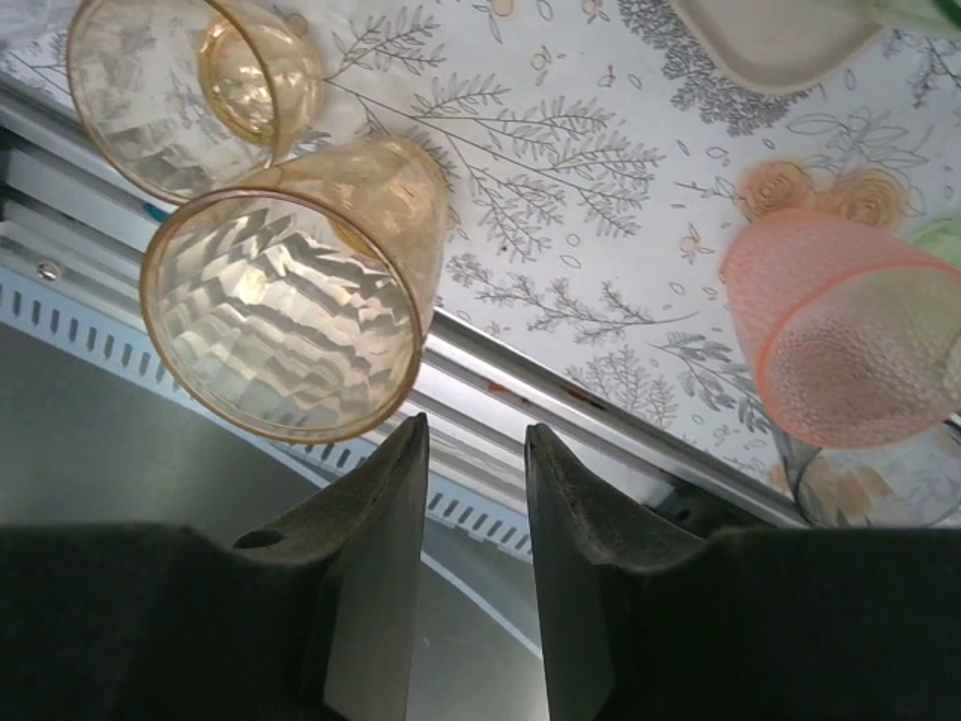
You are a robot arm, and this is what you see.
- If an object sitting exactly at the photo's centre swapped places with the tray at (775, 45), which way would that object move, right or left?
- Right.
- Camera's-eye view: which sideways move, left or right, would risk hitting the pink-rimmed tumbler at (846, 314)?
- Right.
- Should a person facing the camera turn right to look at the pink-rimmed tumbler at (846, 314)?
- No.
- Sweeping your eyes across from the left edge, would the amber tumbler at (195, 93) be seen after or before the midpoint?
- Before.
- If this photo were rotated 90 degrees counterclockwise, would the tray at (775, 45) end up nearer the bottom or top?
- Top.
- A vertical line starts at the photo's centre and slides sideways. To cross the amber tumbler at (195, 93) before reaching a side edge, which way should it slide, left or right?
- Left.
